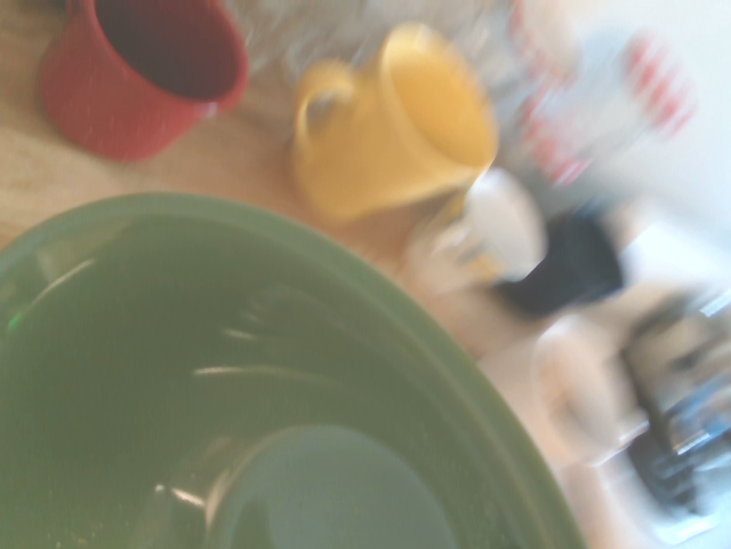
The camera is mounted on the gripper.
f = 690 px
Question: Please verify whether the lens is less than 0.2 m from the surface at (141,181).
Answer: no

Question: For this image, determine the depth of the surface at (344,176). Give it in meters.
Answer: 0.435 m

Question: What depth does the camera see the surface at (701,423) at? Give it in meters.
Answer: 0.596 m

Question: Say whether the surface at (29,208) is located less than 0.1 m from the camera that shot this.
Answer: no

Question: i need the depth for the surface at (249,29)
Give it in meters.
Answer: 0.459 m

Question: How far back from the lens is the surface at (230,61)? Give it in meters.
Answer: 0.362 m

